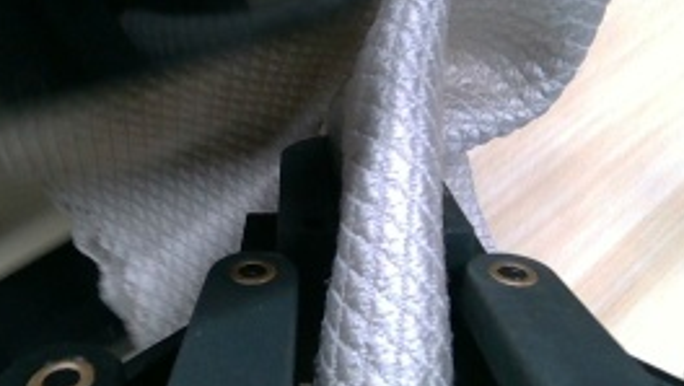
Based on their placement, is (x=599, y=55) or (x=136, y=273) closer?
(x=136, y=273)

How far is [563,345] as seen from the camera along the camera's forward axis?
63 millimetres

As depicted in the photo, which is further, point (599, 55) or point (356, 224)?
point (599, 55)

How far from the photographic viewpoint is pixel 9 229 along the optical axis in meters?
0.124

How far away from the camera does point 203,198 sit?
0.126 meters

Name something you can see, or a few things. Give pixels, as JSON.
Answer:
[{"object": "cloth", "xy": [514, 16]}]

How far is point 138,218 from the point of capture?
0.123m

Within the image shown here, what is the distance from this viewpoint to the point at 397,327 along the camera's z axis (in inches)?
2.69

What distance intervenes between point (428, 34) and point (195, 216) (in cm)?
6.5

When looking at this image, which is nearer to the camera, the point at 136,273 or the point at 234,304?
the point at 234,304

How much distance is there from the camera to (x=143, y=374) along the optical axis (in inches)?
2.54

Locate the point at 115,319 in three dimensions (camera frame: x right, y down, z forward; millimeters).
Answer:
(-46, 25, 111)

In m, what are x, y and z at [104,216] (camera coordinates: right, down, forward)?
(-0.054, 0.005, 0.124)

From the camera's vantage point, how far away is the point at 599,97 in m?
0.179

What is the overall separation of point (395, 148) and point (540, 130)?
0.341 ft

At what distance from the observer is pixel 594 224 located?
0.154 meters

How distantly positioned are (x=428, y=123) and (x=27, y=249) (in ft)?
0.308
